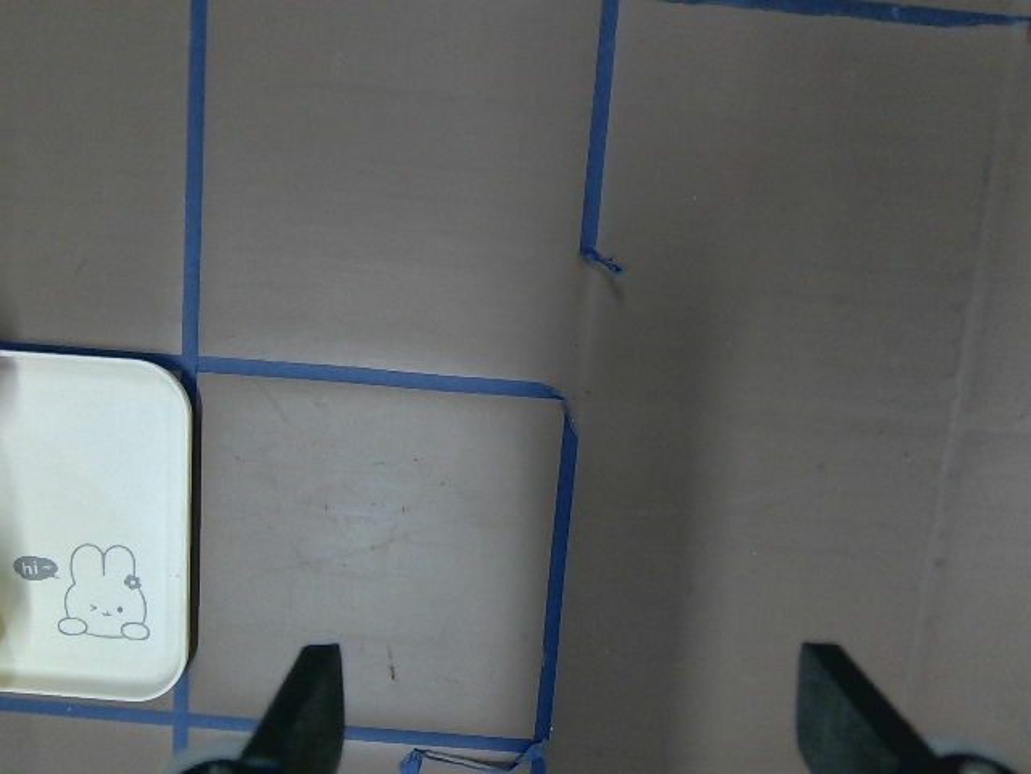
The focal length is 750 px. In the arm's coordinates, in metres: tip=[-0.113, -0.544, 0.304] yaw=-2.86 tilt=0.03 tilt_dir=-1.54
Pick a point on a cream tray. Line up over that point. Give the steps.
Cream tray: at (95, 484)
Spot straight below the gripper: (539, 440)
Error right in the picture ≈ -0.281 m
Error up in the picture ≈ -0.023 m
Picture right, in the arm's axes = (cos(yaw), sin(yaw)) = (cos(-2.86), sin(-2.86)) = (-0.961, -0.278)
Picture up, in the arm's axes = (-sin(yaw), cos(yaw)) = (0.278, -0.961)
Move = error right × picture right + error up × picture up = -0.281 × (-0.961, -0.278) + (-0.023) × (0.278, -0.961) = (0.264, 0.100) m
Goal = tip + move = (-0.113, -0.544) + (0.264, 0.100) = (0.151, -0.444) m
Length of the move = √(0.264² + 0.100²) = 0.282 m
Already lined up (within 0.02 m)? 0.282 ≥ 0.02, so no
